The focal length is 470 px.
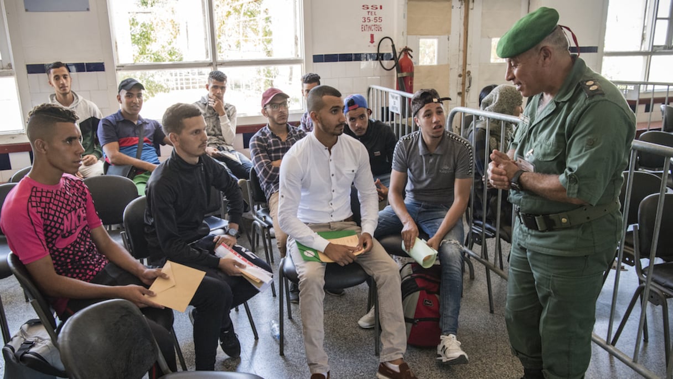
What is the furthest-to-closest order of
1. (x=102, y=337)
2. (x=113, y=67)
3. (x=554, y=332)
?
(x=113, y=67), (x=554, y=332), (x=102, y=337)

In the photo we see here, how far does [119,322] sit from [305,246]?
1.09 meters

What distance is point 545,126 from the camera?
182 cm

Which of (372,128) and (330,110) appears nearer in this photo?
(330,110)

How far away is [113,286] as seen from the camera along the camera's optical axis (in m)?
2.08

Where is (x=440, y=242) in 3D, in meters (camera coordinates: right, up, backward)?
(0.60, -0.31, -2.72)

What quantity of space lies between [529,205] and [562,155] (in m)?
0.23

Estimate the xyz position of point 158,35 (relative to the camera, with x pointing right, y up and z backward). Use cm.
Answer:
(-195, 169, -520)

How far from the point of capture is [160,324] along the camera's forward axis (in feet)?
6.51

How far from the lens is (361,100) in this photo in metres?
3.72

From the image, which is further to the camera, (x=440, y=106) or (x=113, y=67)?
(x=113, y=67)

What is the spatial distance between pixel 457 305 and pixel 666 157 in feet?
3.88

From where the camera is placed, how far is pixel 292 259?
2.49 metres

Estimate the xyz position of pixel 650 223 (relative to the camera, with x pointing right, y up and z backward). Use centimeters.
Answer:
(154, -16, -233)

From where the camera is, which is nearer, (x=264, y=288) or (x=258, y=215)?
(x=264, y=288)

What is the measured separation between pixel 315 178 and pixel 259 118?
327 cm

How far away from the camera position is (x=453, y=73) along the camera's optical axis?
669cm

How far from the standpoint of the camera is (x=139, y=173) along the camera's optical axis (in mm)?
3984

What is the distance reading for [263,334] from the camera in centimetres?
277

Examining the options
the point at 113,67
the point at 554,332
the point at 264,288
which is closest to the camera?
the point at 554,332

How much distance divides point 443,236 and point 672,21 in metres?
7.56

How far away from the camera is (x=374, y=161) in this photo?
3641 mm

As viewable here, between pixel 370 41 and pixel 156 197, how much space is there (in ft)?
14.1
